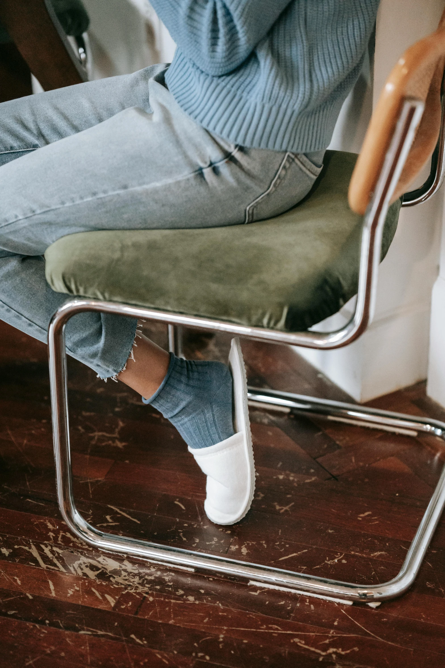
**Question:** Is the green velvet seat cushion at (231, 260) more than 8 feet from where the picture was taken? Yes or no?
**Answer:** no

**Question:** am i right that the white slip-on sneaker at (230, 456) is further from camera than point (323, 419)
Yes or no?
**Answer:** no

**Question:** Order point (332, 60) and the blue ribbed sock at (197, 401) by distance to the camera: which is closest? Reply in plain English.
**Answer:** Going with point (332, 60).

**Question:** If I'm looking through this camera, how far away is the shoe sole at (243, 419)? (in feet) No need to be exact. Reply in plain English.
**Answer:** Depth: 4 feet.

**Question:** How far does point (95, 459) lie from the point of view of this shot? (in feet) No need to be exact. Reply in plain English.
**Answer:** It's roughly 5 feet from the lens.

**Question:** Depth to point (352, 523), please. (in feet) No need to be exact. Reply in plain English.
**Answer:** Roughly 4 feet from the viewpoint.

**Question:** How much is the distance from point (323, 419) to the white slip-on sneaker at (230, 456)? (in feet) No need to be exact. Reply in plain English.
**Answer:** Approximately 1 foot.

